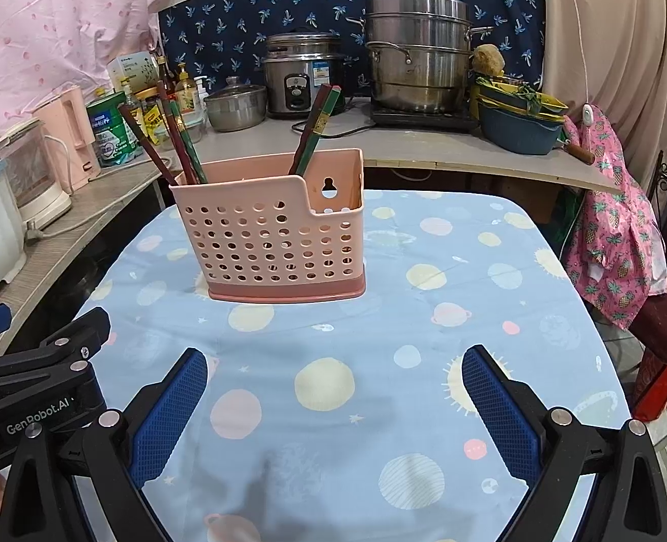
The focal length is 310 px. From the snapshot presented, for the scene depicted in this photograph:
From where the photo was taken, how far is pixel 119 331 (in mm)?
317

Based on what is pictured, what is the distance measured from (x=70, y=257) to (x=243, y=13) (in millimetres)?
1011

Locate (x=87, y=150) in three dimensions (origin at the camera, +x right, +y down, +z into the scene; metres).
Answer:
(-0.599, -0.288, 0.549)

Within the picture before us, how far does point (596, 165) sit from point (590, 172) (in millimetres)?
104

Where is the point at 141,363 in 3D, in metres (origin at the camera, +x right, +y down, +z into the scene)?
(-0.206, 0.100, 0.283)

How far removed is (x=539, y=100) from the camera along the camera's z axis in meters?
0.50

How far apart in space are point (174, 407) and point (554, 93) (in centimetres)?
120.4

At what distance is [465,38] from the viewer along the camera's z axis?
562 millimetres

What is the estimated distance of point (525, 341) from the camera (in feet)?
0.89

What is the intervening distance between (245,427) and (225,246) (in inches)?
6.86

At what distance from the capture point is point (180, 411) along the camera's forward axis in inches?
3.09

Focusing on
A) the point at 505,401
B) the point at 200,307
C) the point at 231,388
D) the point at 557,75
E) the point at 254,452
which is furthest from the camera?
the point at 557,75

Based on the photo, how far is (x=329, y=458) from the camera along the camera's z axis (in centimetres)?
21.2

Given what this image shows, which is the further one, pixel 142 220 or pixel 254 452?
pixel 142 220

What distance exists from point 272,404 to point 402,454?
11.5cm

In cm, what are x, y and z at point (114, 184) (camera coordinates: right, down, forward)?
(-46.4, -18.0, 53.1)

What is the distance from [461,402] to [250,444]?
0.18 meters

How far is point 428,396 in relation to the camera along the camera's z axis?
24.5 centimetres

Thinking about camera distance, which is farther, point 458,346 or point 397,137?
point 397,137

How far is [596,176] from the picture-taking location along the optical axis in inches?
21.32

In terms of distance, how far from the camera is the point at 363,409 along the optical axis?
0.24 metres

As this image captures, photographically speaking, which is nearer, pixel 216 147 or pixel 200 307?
pixel 200 307

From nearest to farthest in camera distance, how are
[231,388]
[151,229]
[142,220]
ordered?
[231,388] → [151,229] → [142,220]
